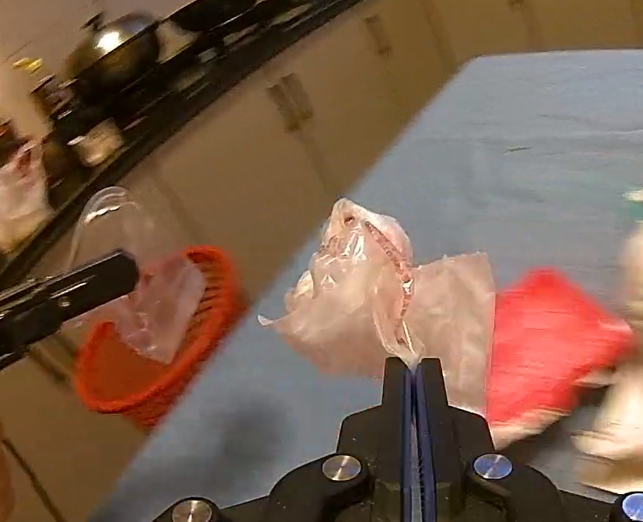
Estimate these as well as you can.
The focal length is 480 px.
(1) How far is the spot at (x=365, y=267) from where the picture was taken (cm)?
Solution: 13.2 centimeters or so.
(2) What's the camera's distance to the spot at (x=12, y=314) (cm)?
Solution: That's 15.6 centimeters.
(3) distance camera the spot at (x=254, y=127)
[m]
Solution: Estimated at 1.092 meters.
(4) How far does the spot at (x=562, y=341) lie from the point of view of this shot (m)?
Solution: 0.212 meters or so.
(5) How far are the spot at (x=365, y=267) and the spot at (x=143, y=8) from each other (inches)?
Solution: ~62.3 inches
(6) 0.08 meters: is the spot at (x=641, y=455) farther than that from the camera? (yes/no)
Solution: Yes.
